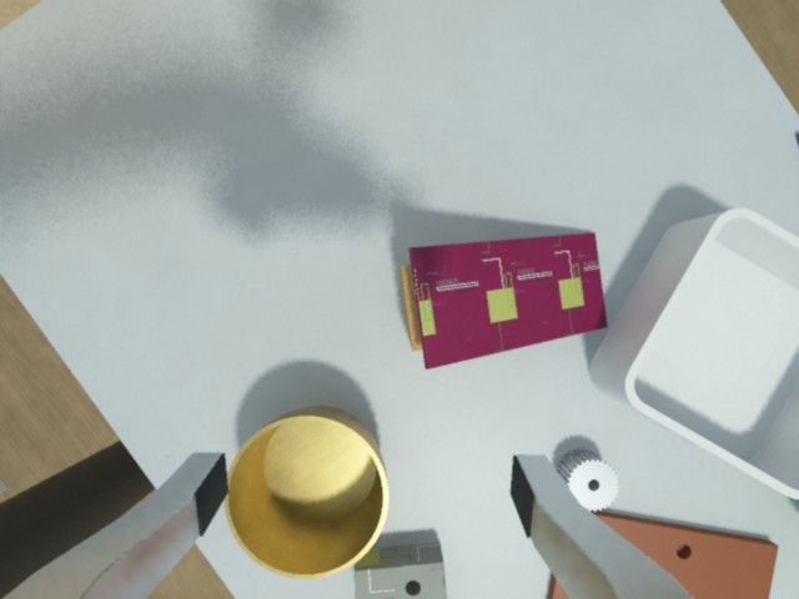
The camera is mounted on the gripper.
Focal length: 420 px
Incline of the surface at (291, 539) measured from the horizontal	81°
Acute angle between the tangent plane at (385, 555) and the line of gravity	0°
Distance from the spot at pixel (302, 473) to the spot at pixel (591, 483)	0.22 meters
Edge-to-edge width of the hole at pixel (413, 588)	0.01 meters
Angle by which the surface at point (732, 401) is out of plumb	90°
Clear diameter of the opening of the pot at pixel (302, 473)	0.10 meters
